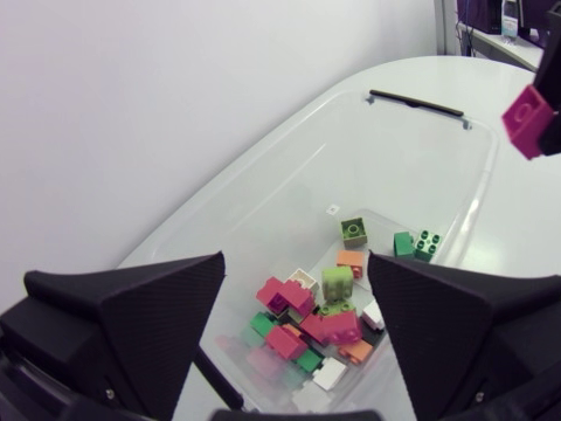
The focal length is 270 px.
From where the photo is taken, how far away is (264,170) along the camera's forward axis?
245 mm

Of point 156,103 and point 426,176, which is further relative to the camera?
point 156,103

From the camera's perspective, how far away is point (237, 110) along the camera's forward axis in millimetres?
529

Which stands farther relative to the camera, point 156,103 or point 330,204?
point 156,103

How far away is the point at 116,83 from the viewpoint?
1.115 ft

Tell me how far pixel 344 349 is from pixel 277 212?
6.18 inches

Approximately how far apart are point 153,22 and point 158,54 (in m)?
0.060

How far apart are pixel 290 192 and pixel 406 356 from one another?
0.216 m

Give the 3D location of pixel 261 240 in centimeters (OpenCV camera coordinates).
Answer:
(-2.0, 3.1, 27.0)

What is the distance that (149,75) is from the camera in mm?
372

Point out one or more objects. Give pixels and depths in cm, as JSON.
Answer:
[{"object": "container", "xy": [400, 165], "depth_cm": 28.6}]

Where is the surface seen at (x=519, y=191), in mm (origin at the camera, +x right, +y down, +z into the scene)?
(382, -22, 296)

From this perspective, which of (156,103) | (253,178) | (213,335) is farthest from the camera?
(156,103)

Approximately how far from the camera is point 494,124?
0.400 meters

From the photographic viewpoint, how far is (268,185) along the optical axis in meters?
0.254

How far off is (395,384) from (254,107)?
1.847ft

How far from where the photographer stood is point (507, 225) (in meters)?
0.276

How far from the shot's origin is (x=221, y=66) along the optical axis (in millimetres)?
457
